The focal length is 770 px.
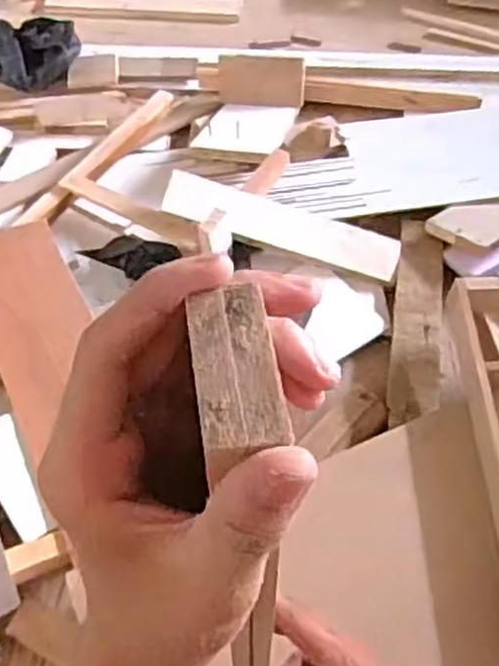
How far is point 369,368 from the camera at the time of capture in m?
0.965

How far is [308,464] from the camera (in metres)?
0.182

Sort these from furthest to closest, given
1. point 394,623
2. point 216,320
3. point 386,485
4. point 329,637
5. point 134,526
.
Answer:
point 386,485
point 394,623
point 329,637
point 134,526
point 216,320

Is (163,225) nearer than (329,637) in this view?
No

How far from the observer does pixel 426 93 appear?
127.5 centimetres

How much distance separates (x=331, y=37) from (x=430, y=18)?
207 mm

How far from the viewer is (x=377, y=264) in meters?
1.050

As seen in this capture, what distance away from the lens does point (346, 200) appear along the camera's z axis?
112.9 centimetres

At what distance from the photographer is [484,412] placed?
828 millimetres

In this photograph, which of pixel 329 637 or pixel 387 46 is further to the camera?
pixel 387 46

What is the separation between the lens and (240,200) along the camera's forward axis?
1.040 meters

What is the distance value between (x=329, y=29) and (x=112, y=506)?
1.475m

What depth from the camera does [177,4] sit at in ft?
5.028

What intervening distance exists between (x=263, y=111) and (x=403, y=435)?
2.154 ft

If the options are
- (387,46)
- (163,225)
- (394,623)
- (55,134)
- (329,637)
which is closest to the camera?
(329,637)

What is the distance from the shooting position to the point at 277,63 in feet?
4.164

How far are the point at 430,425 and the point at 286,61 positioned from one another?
0.712 meters

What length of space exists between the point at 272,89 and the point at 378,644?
89.9 cm

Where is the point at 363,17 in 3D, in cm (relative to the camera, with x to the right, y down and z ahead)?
(23.4, -64.7, 154.3)

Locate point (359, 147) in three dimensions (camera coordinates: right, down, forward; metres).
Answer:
(0.174, -0.294, 1.207)

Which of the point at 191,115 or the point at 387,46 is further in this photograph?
the point at 387,46

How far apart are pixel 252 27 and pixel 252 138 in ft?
1.595

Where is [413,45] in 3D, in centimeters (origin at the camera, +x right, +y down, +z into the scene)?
(32.1, -56.2, 147.4)
